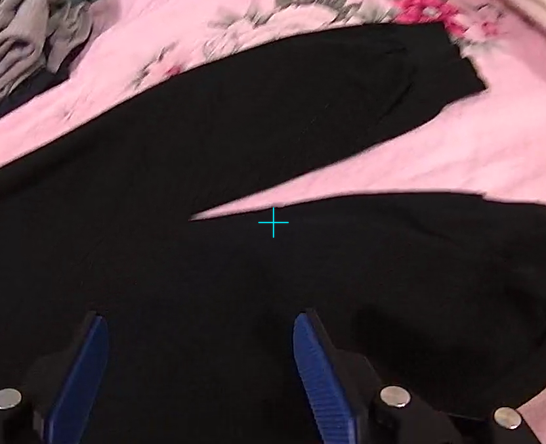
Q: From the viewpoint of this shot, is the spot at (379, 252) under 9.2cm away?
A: nope
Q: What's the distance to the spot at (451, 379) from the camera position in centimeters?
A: 15.6cm
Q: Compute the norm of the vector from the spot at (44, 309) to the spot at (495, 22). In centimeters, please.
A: 45.8cm
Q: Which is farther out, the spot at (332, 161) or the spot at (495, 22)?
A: the spot at (495, 22)
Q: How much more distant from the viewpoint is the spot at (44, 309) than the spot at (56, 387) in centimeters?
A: 17.4cm
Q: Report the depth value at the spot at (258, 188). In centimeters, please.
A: 26.1cm
